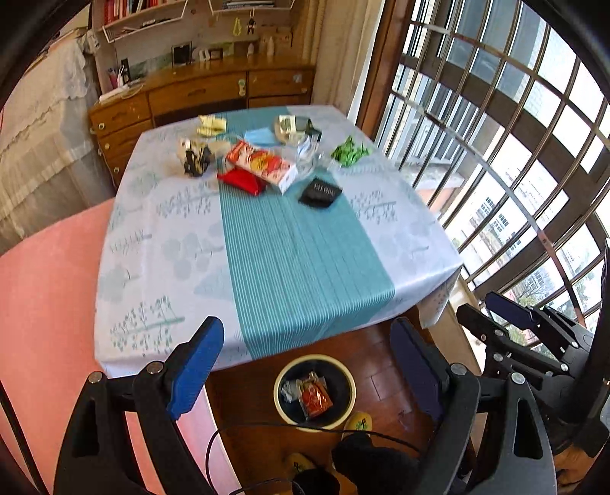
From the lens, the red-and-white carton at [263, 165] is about 39.1 cm away.
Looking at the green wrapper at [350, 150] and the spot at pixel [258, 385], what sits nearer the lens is the green wrapper at [350, 150].
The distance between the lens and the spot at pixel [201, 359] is 8.6 cm.
